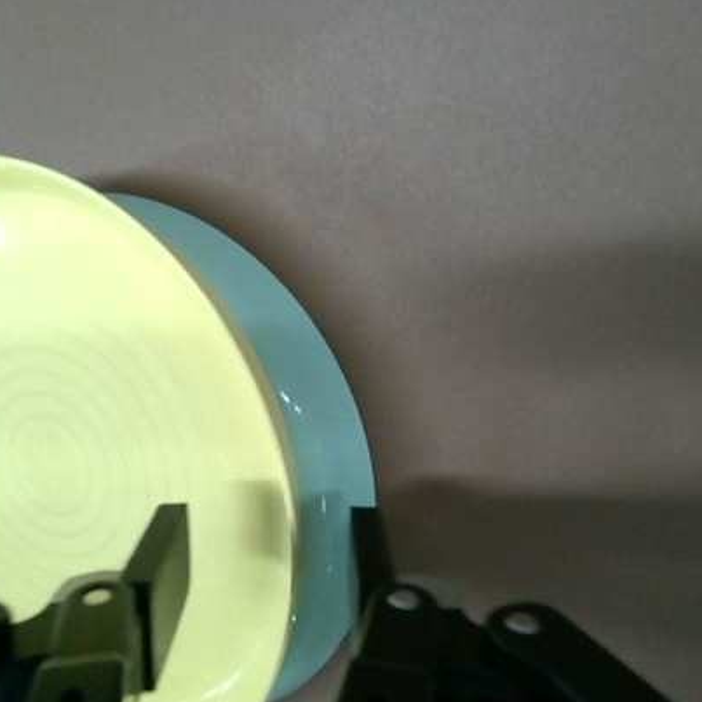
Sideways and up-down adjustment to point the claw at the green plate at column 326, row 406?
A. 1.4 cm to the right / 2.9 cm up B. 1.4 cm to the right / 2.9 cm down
A
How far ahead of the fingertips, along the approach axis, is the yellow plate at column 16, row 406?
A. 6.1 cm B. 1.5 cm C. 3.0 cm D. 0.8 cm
A
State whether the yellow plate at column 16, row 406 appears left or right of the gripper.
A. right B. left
B
